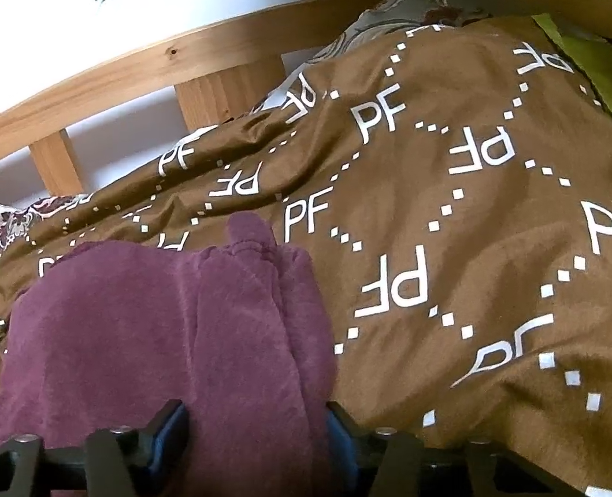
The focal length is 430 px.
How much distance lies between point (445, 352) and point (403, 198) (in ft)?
0.265

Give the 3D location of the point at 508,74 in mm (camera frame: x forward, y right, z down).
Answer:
(188, 102, -89)

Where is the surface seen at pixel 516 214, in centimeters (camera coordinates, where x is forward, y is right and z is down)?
(15.4, 8.1, -1.5)

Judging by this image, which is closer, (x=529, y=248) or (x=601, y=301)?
(x=601, y=301)

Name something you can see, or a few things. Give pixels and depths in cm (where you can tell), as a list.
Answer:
- lime-green cloth [607, 80]
- garment [145, 328]: 16.0 cm

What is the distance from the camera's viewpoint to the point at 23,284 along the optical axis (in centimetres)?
27.5

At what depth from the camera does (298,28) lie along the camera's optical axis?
0.416 meters

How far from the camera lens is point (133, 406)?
13.2 centimetres

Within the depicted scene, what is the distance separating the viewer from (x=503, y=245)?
147mm

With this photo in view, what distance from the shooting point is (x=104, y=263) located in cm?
19.3

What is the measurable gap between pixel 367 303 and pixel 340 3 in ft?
1.197

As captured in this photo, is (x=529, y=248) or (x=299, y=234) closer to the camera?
(x=529, y=248)

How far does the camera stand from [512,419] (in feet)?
0.319

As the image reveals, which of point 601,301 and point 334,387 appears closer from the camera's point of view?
point 601,301

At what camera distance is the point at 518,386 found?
0.098 meters

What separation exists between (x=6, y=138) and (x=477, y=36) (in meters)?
0.489

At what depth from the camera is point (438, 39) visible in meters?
0.214

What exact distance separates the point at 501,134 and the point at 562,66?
0.184 feet
